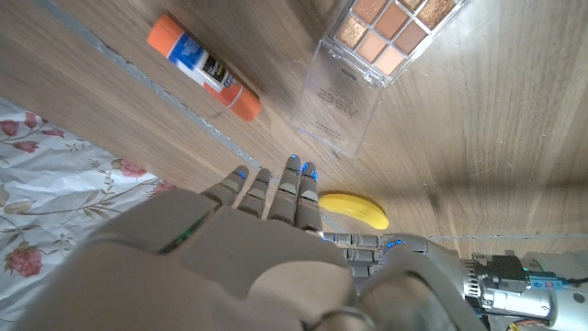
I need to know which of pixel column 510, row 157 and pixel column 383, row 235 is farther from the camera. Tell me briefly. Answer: Pixel column 383, row 235, I'd say.
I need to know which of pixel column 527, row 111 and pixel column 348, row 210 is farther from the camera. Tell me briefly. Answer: Pixel column 348, row 210, I'd say.
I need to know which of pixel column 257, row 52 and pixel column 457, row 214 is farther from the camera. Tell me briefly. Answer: Pixel column 457, row 214, I'd say.
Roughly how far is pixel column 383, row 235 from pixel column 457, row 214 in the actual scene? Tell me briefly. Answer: Roughly 0.164 meters.
